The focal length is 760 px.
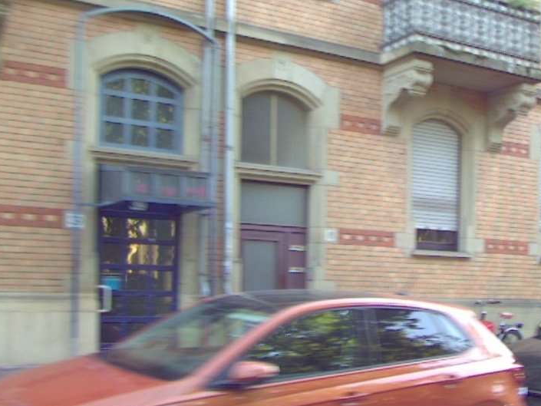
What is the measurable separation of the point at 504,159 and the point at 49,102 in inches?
305

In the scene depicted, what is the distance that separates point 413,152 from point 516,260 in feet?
8.94

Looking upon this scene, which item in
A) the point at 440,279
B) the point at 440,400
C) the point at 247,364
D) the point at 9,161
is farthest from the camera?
the point at 440,279

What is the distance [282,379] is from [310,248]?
22.4 feet

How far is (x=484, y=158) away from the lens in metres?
12.9

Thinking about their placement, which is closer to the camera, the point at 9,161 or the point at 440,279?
the point at 9,161

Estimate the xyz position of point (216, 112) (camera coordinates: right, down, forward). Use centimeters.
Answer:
(-72, -117, 1055)

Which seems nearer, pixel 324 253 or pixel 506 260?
pixel 324 253

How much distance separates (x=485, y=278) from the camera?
1275 cm

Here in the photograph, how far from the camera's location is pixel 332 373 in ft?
15.1

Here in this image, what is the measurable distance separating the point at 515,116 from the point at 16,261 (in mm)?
8732

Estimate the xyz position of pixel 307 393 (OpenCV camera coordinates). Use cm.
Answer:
(22, 108, 437)

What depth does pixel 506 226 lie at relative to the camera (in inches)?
514

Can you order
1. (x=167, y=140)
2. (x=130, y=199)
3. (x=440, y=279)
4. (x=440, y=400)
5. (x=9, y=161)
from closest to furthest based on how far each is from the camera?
(x=440, y=400) → (x=9, y=161) → (x=130, y=199) → (x=167, y=140) → (x=440, y=279)

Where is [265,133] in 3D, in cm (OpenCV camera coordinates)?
(-5, -95, 1105)

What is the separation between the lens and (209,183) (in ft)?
33.2

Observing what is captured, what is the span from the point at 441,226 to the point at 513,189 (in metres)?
1.40

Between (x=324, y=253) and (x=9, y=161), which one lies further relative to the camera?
(x=324, y=253)

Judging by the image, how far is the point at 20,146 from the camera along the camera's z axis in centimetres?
923

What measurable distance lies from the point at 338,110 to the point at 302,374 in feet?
24.5

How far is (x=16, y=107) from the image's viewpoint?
9.23m

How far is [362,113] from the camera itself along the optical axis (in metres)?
11.7

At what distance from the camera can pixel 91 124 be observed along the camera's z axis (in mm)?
9817
